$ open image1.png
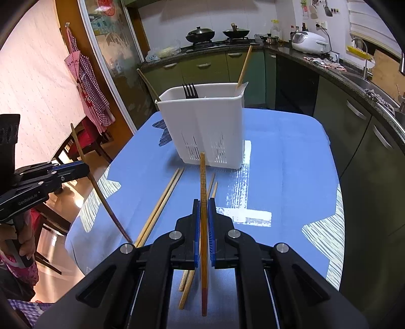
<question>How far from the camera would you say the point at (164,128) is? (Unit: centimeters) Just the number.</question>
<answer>47.6</answer>
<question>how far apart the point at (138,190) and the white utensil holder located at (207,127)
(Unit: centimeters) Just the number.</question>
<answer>21.0</answer>
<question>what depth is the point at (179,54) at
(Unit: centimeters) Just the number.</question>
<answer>131.3</answer>
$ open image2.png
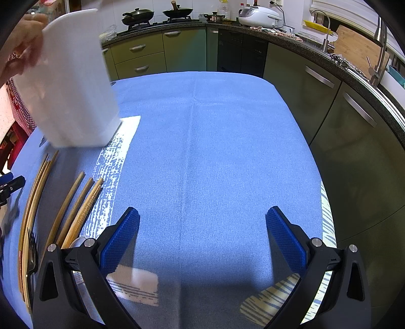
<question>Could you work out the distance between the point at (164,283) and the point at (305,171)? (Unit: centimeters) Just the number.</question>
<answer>16.3</answer>
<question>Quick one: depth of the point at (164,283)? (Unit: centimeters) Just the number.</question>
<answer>8.5</answer>
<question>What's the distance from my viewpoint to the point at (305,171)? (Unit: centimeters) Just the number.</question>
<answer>13.6</answer>
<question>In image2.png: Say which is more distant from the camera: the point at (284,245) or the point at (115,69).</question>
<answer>point at (115,69)</answer>
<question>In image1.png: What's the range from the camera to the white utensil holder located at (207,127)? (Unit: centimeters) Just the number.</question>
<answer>24.7</answer>
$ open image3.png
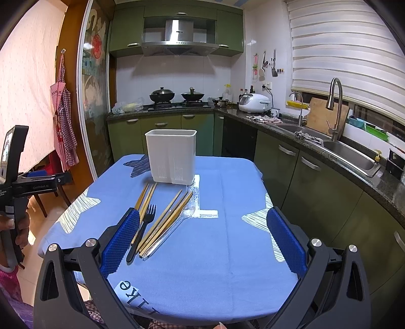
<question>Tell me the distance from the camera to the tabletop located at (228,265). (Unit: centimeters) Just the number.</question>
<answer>24.1</answer>
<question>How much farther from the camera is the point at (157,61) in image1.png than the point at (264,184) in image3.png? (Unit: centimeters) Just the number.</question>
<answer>27.2</answer>
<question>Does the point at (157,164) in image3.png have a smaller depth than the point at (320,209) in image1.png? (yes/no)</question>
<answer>No</answer>
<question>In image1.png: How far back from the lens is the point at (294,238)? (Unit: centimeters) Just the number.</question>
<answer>19.8</answer>
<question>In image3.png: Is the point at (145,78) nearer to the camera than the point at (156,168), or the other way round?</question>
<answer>point at (156,168)</answer>
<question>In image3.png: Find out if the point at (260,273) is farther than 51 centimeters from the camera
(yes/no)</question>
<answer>No</answer>
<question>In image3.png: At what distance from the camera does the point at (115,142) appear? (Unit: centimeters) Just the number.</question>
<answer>164.3</answer>
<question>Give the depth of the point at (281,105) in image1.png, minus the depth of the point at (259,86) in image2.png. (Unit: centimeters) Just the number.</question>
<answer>97.7</answer>
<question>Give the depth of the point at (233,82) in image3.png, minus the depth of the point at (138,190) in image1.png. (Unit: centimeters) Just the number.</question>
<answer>176.4</answer>
